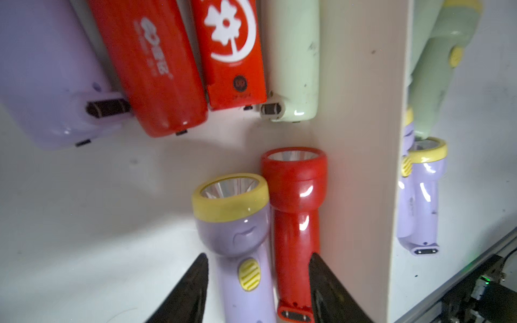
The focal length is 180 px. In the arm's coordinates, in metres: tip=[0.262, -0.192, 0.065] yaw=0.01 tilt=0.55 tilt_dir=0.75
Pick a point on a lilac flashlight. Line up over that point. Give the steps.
Lilac flashlight: at (238, 238)
Going straight down, the gripper lands at: (252, 251)
Gap right in the picture ~ -0.008 m
Gap up in the picture ~ 0.011 m
Picture right, in the arm's axes = (cos(yaw), sin(yaw)) = (cos(0.01), sin(0.01)) = (1.000, 0.010)
Picture up, in the arm's axes = (-sin(yaw), cos(yaw)) = (-0.010, 1.000)
Move = gap right * picture right + gap up * picture up = -0.008 * (1.000, 0.010) + 0.011 * (-0.010, 1.000) = (-0.008, 0.011) m
New position = tip + move = (0.262, -0.192) + (-0.008, 0.011) = (0.254, -0.181) m
Distance to move = sqrt((-0.008)**2 + 0.011**2) = 0.014 m
Lined up to begin with (within 0.02 m)? 0.014 < 0.02, so yes
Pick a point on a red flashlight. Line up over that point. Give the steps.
Red flashlight: at (296, 195)
Going straight down, the gripper lands at: (252, 251)
Gap right in the picture ~ 0.030 m
Gap up in the picture ~ 0.027 m
Picture right, in the arm's axes = (cos(yaw), sin(yaw)) = (cos(0.01), sin(0.01)) = (1.000, 0.010)
Picture up, in the arm's axes = (-sin(yaw), cos(yaw)) = (-0.010, 1.000)
Move = gap right * picture right + gap up * picture up = 0.030 * (1.000, 0.010) + 0.027 * (-0.010, 1.000) = (0.030, 0.027) m
New position = tip + move = (0.262, -0.192) + (0.030, 0.027) = (0.292, -0.165) m
Distance to move = sqrt(0.030**2 + 0.027**2) = 0.040 m
Lined up to begin with (within 0.02 m)? 0.040 >= 0.02, so no
